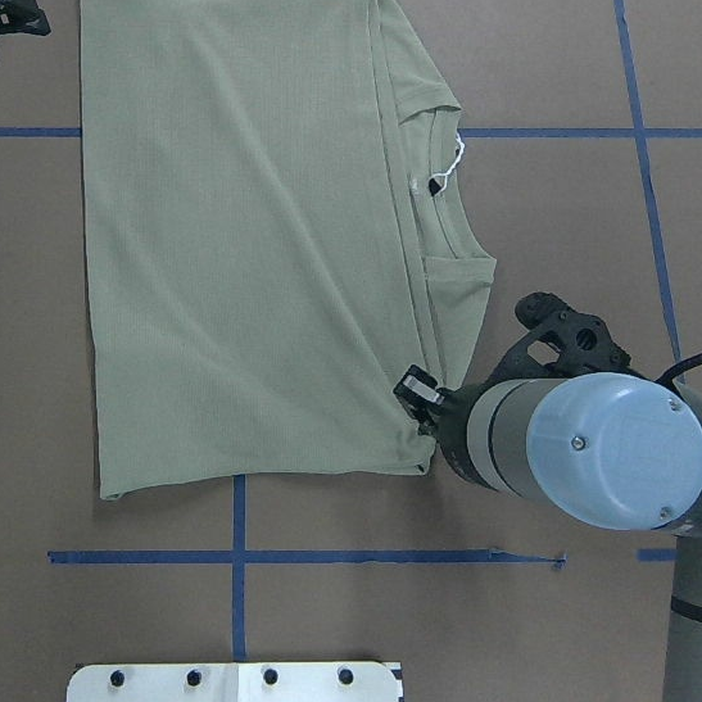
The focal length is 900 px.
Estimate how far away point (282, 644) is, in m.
0.735
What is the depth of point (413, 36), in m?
0.931
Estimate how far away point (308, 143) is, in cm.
89.1
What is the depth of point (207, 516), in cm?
76.7
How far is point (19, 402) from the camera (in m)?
0.799
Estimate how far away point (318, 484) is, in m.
0.779
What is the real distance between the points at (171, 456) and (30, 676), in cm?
20.6
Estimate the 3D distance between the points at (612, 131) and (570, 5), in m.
0.156
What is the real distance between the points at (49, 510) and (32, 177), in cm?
31.8
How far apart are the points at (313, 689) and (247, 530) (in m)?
0.133
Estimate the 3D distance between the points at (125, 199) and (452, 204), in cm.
31.5
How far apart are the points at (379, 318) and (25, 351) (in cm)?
32.5
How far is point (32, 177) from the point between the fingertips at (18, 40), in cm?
16.2
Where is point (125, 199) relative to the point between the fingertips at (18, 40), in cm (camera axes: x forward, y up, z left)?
8.9, -13.2, -7.7
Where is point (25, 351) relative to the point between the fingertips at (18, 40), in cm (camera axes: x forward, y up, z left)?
5.2, -27.2, 0.8
